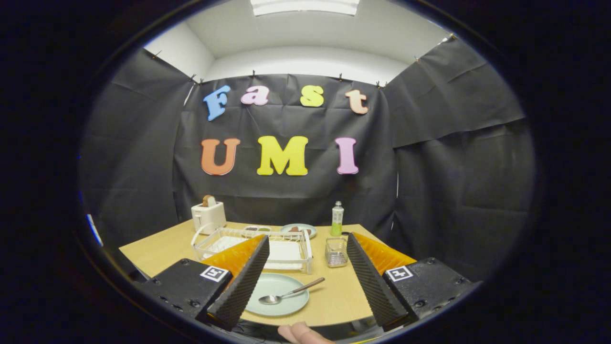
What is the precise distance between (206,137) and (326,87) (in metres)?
1.11

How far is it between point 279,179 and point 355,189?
0.56 meters

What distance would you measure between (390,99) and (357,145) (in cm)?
64.7

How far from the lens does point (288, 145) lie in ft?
3.47

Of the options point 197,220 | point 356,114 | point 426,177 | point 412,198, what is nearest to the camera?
point 197,220

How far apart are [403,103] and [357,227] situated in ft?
3.67

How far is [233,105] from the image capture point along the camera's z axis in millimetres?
1005

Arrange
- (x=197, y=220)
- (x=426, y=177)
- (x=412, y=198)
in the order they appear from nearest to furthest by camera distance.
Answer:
(x=197, y=220)
(x=426, y=177)
(x=412, y=198)

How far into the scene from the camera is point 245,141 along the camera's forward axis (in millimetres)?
1015

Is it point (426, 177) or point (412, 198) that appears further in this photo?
point (412, 198)

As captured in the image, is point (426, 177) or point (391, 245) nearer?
point (426, 177)

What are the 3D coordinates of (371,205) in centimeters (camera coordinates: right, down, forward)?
(46.7, 25.6, 109.0)

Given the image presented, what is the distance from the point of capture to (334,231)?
764mm

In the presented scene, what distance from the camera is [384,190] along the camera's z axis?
1.09 m

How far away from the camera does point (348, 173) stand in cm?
108.6

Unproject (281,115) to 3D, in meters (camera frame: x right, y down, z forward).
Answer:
(-0.215, -0.528, 1.066)

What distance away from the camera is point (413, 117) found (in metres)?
0.82

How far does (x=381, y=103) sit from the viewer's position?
115.7 centimetres

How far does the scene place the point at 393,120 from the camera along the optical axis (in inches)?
42.89

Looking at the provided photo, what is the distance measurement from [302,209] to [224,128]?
2.969 ft

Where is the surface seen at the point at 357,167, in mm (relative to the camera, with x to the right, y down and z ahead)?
(349, -71, 1095)

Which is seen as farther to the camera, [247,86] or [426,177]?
[247,86]

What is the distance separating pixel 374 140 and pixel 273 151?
79.0cm
